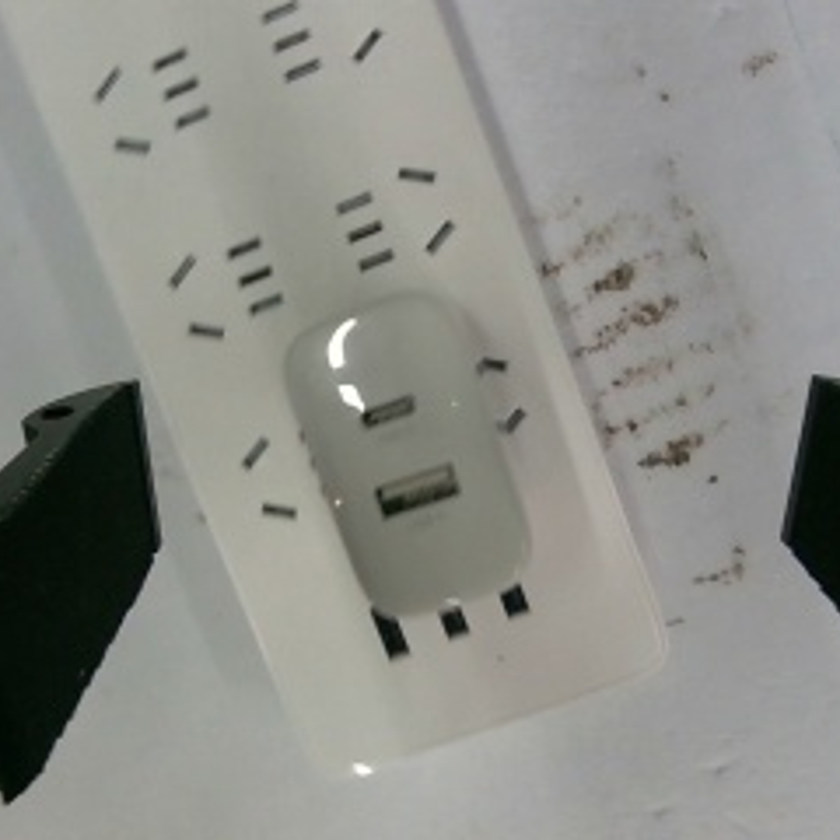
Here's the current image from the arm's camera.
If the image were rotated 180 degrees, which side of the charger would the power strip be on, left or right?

Right

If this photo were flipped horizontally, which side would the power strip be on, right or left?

Right

